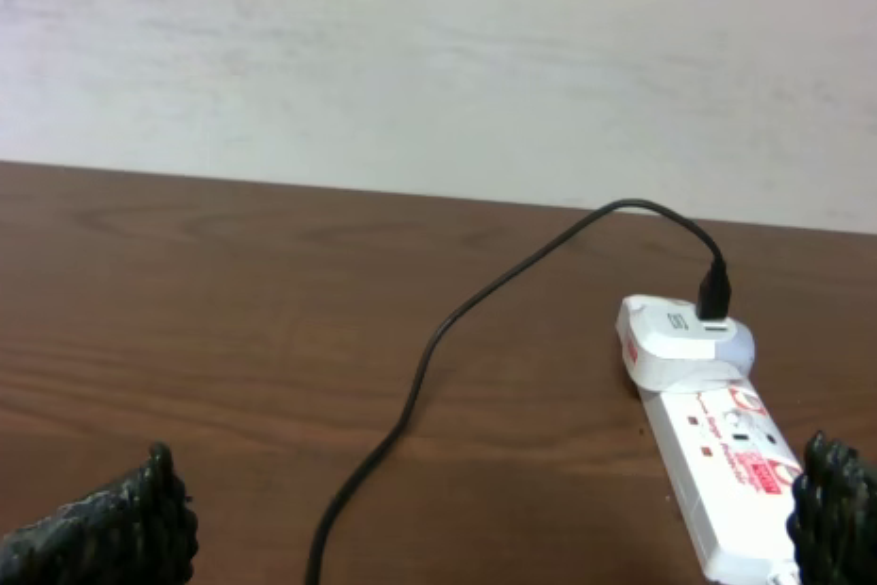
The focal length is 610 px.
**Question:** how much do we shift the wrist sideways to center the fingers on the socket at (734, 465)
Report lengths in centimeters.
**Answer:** For the socket at (734, 465): 12.6 centimetres to the right.

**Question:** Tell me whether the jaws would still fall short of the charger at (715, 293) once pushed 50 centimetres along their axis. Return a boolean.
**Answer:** False

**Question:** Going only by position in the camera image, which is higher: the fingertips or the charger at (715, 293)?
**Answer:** In the camera image, the charger at (715, 293) appears higher than the fingertips.

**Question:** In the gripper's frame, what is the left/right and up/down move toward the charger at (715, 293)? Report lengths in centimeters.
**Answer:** In the end effector's frame, pointing the fingers straight at the charger at (715, 293) calls for a shift of 13.2 centimetres to the right and 7.4 centimetres down.

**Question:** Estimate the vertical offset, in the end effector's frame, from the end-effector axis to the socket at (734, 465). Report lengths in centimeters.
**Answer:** The up/down offset of the socket at (734, 465) from the tool axis, in the end effector's frame, is 13.5 centimetres down.

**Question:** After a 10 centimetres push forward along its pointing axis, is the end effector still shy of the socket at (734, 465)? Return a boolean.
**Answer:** True

